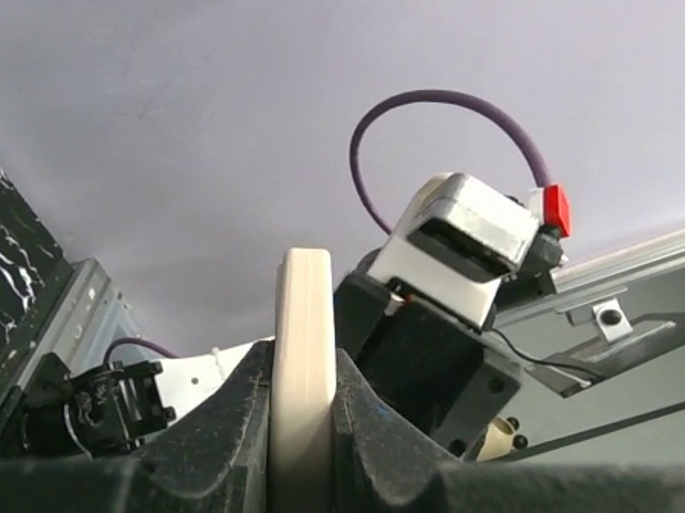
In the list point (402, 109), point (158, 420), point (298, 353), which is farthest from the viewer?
point (402, 109)

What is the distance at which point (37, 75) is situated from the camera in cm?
66.1

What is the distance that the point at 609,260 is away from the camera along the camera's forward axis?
844 millimetres

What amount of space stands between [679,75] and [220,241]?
1.925 ft

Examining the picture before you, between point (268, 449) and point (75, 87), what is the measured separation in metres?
0.682

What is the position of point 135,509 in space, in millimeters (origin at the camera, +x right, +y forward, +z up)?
(-13, 36, -16)

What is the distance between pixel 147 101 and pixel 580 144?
52.0 cm

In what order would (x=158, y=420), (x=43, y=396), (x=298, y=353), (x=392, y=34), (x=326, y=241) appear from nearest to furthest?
(x=298, y=353) < (x=158, y=420) < (x=43, y=396) < (x=392, y=34) < (x=326, y=241)

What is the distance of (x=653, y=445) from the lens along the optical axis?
2.729m

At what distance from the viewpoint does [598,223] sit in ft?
2.704

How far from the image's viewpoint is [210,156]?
2.388 ft

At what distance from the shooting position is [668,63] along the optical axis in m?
0.701

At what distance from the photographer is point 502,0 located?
647 mm

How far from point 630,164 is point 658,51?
0.459ft

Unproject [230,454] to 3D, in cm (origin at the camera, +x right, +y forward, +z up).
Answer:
(-1.5, 7.7, -2.6)

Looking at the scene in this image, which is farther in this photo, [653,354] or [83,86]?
[653,354]

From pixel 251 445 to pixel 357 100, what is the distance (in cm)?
65.1

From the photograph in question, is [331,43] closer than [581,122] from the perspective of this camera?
Yes

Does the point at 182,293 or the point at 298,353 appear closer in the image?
the point at 298,353

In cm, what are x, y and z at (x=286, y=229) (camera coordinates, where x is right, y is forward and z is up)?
(-7.5, 79.5, 3.5)

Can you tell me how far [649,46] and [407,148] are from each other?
0.284 m

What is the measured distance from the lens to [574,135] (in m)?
0.744

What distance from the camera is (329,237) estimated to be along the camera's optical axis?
808 mm
